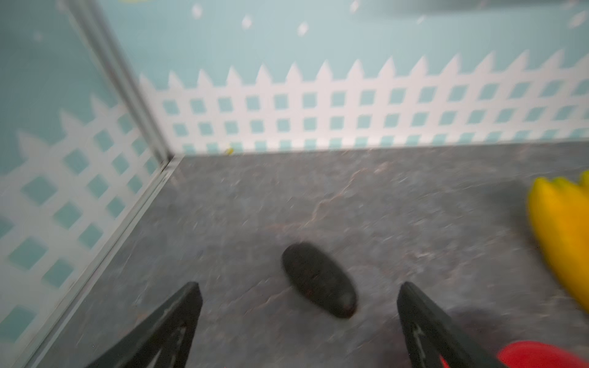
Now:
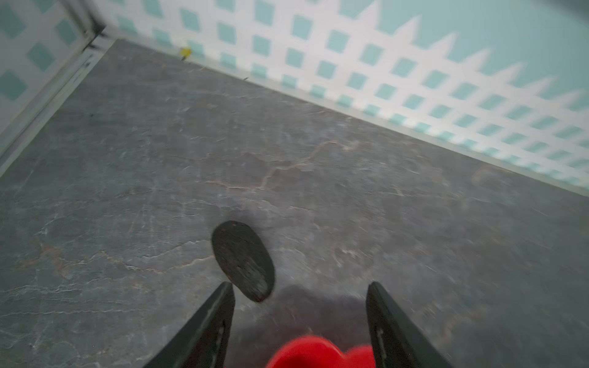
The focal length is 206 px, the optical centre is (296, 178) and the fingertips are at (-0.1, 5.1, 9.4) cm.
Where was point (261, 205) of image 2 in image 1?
[318, 234]
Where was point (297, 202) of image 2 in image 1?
[350, 223]
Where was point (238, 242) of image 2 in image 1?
[307, 254]
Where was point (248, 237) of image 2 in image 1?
[316, 251]
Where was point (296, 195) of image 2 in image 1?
[347, 218]
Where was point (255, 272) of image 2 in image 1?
[333, 278]
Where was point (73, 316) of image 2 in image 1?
out of view
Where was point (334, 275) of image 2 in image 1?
[419, 282]
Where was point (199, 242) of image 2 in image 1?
[270, 279]
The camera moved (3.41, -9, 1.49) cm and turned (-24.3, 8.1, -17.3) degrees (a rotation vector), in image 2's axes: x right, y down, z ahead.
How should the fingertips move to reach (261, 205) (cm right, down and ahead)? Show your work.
In image 1: (318, 234)
Lens distortion: small
Without the rotation = (318, 234) rotated by (24.3, -8.1, 17.3) degrees = (285, 146)
Shift in y = 146 - 205 = -59 px
Pixels from centre = 146 - 178 = -32 px
Depth = (focal length * move down - pixels from centre * move ahead) / shift = (206 * (-9) - (-32) * 1.49) / (-59) = (-1854 - (-47.68)) / (-59) = -1806.32 / (-59) = 30.6 cm
Right of the camera ≈ -5.3 cm
Down from the camera ≈ 3.8 cm
From the fingertips = (right, down, depth) - fingertips = (-5.3, 3.8, 30.6) - (-0.1, 5.1, 9.4) = (-5.2, -1.3, 21.2) cm
Would the fingertips close on that exact spot? no
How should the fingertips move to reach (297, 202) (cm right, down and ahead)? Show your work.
In image 1: (350, 223)
Lens distortion: small
Without the rotation = (350, 223) rotated by (24.3, -8.1, 17.3) degrees = (317, 145)
Shift in y = 145 - 202 = -57 px
Pixels from centre = 145 - 178 = -33 px
Depth = (focal length * move down - pixels from centre * move ahead) / shift = (206 * (-9) - (-33) * 1.49) / (-57) = (-1854 - (-49.17)) / (-57) = -1804.83 / (-57) = 31.7 cm
Right of the camera ≈ 0.1 cm
Down from the camera ≈ 3.4 cm
From the fingertips = (right, down, depth) - fingertips = (0.1, 3.4, 31.7) - (-0.1, 5.1, 9.4) = (0.2, -1.7, 22.3) cm
Would the fingertips close on that exact spot? no
